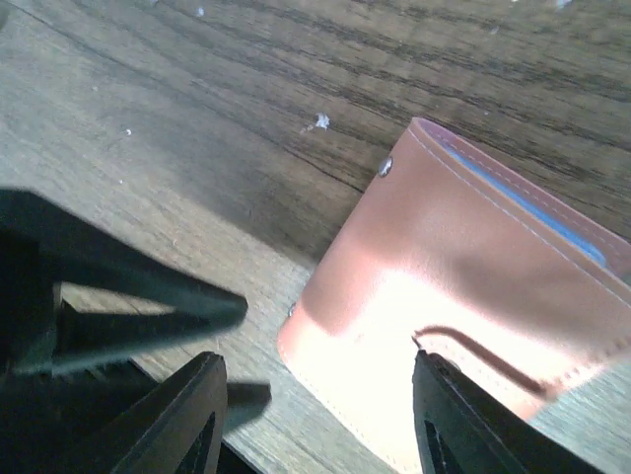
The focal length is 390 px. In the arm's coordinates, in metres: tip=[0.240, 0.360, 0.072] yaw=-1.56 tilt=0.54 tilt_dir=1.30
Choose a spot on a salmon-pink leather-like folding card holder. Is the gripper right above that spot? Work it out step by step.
Salmon-pink leather-like folding card holder: pixel (455, 256)
Where the gripper would land: (377, 312)
Error right in the image ≈ 0.022 m
Error up in the image ≈ 0.024 m
Image right, in the arm's axes = (cos(yaw), sin(yaw)) = (cos(-1.56), sin(-1.56)) = (0.011, -1.000)
Image up, in the arm's axes = (-sin(yaw), cos(yaw)) = (1.000, 0.011)
Move = error right × image right + error up × image up = 0.022 × (0.011, -1.000) + 0.024 × (1.000, 0.011) = (0.024, -0.022) m
Target = tip + move = (0.240, 0.360) + (0.024, -0.022) = (0.264, 0.338) m
Distance to move = √(0.024² + (-0.022)²) = 0.033 m
Lined up (within 0.02 m)? 0.033 ≥ 0.02, so no
